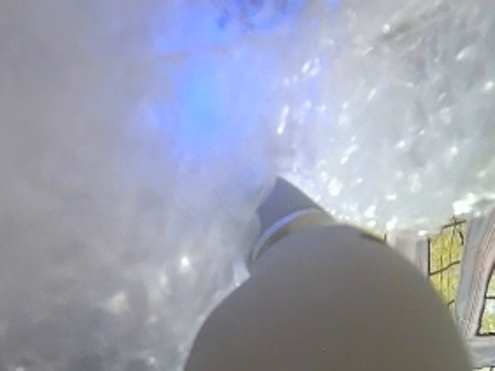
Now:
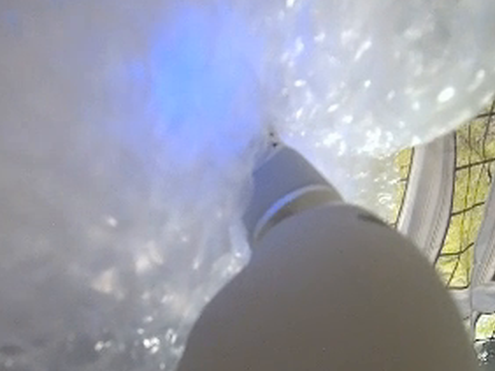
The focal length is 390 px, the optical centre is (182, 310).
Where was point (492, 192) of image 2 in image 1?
[465, 252]
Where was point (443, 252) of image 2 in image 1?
hidden
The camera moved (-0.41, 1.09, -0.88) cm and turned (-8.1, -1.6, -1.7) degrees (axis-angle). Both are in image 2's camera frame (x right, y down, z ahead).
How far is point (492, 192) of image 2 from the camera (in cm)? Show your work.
In image 1: (465, 252)
Lens distortion: small, but non-square pixels can throw off triangulation
Depth: about 71.6 cm
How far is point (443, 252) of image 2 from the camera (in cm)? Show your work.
In image 1: hidden, so can't triangulate
Depth: about 72.6 cm
